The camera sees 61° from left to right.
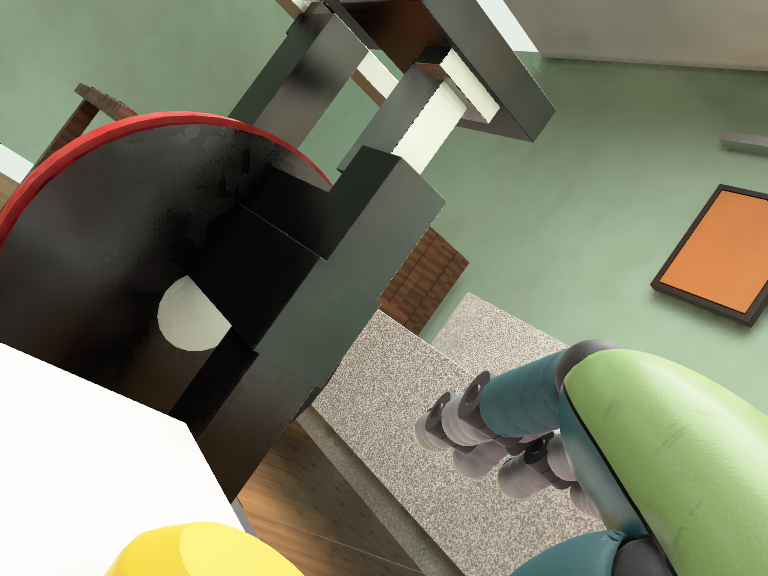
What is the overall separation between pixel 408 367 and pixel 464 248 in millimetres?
2134

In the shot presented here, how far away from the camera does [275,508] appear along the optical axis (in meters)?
1.93

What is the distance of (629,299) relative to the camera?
2.95 m

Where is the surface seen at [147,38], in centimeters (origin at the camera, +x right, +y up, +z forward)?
(-202.9, 214.1, 556.8)

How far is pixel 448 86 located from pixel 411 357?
1047 mm

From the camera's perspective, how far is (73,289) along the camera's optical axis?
94.4cm

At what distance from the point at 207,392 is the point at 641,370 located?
76.7 centimetres

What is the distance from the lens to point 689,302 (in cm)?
271.5

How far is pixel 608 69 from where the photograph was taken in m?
3.81

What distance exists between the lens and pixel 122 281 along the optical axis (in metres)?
0.98

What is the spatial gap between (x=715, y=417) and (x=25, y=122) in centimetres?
615.7

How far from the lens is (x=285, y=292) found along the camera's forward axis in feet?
2.64

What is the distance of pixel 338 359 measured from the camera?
0.86 m

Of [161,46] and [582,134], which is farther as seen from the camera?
[161,46]

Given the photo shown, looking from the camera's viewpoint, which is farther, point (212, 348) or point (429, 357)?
point (429, 357)

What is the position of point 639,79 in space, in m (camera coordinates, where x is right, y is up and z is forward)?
(1.418, 1.157, 3.601)

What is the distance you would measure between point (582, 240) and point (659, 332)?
69.8 cm

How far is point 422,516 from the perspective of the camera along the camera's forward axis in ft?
5.01

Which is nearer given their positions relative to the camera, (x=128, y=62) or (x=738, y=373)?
(x=738, y=373)

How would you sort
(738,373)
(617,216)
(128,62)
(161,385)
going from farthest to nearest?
(128,62) > (617,216) > (738,373) > (161,385)

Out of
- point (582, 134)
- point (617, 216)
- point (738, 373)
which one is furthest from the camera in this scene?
point (582, 134)

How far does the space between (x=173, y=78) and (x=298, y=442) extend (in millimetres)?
4194

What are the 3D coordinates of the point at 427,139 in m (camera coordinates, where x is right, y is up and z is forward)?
(0.060, 0.203, 0.888)
